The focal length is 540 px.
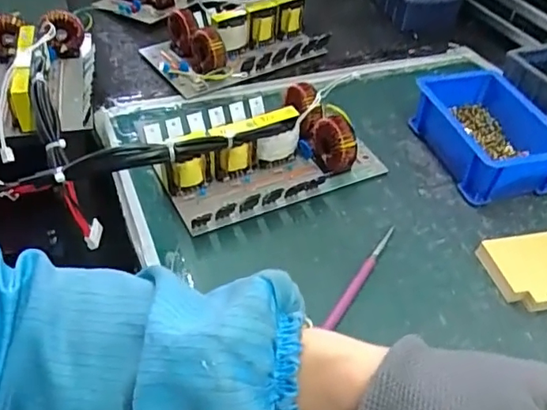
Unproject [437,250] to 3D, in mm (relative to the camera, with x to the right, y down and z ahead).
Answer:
(144, 40, 479)

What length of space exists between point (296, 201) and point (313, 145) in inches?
3.36

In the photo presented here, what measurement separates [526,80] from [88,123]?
0.498 metres

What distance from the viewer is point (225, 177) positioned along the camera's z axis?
0.511 meters

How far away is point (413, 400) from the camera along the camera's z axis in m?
0.212

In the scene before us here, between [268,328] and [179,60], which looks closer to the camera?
[268,328]

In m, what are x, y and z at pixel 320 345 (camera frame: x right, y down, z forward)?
(0.021, 0.062, 0.240)

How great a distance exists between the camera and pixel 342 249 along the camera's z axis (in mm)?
470

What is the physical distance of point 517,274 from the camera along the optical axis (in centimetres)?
45.1

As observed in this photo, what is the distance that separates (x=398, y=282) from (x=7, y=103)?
42.0cm

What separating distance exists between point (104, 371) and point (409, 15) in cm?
70.4

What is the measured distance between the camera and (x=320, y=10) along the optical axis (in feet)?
2.627

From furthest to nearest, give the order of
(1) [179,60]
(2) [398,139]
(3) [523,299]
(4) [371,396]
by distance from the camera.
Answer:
(1) [179,60] → (2) [398,139] → (3) [523,299] → (4) [371,396]

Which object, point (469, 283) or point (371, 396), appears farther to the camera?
point (469, 283)

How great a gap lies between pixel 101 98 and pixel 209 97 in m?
0.126

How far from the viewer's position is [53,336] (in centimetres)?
26.0

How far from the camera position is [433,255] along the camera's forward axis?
0.474m

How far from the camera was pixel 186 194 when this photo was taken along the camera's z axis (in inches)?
19.47

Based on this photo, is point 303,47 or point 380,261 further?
point 303,47

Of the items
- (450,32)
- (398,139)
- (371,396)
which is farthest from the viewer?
(450,32)

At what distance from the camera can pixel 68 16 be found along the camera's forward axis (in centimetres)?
64.7

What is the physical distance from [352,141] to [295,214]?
0.284 ft

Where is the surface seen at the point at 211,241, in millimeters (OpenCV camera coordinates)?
(-56, 33, 479)
